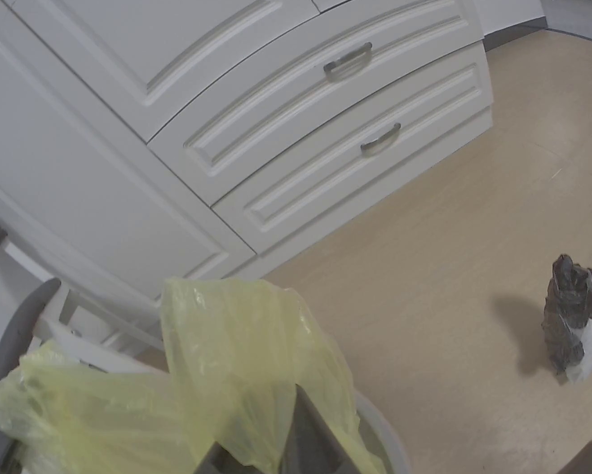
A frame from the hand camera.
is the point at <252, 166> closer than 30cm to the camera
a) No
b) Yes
a) No
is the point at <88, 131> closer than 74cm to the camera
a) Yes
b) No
a) Yes
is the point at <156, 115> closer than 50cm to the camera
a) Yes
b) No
a) Yes
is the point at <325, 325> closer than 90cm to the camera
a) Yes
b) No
a) Yes
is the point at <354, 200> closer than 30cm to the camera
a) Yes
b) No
b) No
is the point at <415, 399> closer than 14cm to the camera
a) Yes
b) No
b) No
